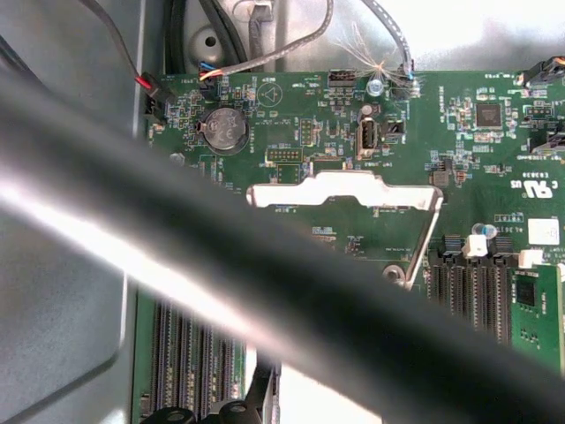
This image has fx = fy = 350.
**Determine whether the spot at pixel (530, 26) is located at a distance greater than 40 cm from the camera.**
No.

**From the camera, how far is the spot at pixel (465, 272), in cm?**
15.1 cm.

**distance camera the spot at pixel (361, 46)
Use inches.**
7.1 in.

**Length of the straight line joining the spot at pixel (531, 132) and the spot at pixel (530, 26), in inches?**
2.5 in.

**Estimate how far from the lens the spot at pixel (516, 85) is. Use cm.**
16.0 cm.

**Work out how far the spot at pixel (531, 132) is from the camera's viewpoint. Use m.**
0.158 m.

